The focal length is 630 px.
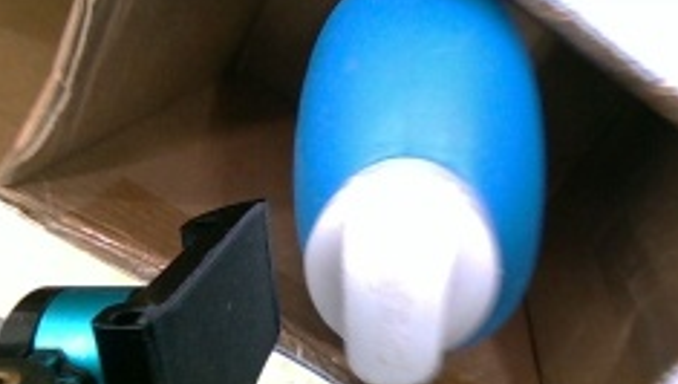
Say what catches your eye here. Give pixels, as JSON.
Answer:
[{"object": "blue bottle", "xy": [419, 125]}]

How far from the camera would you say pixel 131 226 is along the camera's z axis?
0.533 feet

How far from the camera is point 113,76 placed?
0.580 ft

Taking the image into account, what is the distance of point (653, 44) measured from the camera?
25.8 cm

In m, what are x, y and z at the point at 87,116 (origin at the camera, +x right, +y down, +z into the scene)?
(-0.062, -0.019, 0.172)

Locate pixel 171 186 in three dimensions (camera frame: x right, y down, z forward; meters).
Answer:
(-0.046, -0.001, 0.188)

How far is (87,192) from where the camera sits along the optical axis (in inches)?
6.60

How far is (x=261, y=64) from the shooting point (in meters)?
0.306

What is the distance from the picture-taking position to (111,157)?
0.187 metres

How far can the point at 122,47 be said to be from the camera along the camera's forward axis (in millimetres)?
173

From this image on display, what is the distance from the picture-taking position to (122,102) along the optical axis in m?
0.191
